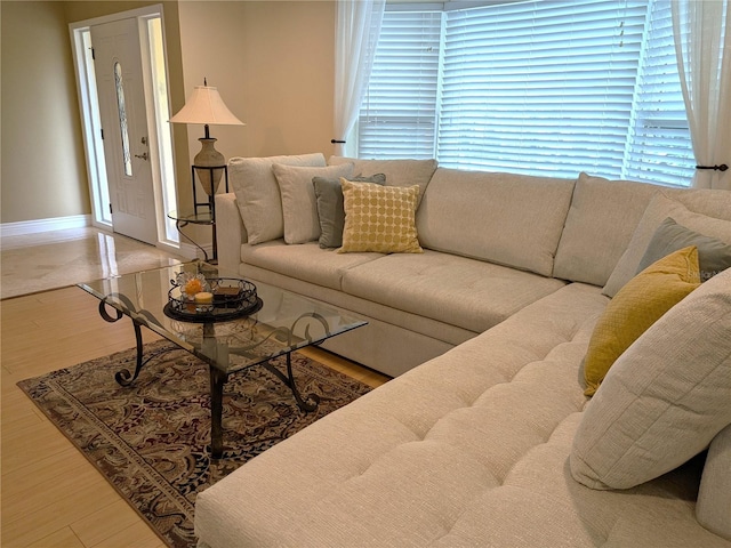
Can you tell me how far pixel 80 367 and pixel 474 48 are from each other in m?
3.03

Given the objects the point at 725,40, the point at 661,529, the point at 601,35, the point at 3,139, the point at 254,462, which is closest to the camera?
the point at 661,529

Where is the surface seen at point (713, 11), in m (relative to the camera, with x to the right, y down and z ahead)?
(1.60, -1.20, 2.44)

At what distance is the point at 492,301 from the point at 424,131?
2012 millimetres

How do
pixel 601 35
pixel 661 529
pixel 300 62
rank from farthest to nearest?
pixel 300 62, pixel 601 35, pixel 661 529

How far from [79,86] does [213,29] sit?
1.95 metres

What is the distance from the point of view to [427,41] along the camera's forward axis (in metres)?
3.68

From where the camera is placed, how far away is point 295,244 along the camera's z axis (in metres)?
3.04

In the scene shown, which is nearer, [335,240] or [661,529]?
[661,529]

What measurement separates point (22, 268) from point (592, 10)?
4421mm

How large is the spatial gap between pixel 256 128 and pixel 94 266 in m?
1.77

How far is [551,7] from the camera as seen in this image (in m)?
3.13

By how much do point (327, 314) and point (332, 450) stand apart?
3.24 ft

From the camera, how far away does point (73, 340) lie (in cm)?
294

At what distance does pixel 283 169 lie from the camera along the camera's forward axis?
306cm

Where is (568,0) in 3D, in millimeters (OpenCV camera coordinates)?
(1171, -1580, 3066)

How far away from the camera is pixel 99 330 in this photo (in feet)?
10.1

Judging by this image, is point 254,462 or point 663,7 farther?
point 663,7

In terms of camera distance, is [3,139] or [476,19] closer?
[476,19]

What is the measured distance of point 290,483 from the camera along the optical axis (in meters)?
1.08

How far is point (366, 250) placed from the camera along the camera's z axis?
113 inches

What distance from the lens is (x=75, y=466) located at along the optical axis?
191 centimetres

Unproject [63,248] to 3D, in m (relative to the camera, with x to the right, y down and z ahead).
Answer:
(-2.74, -0.23, 4.82)
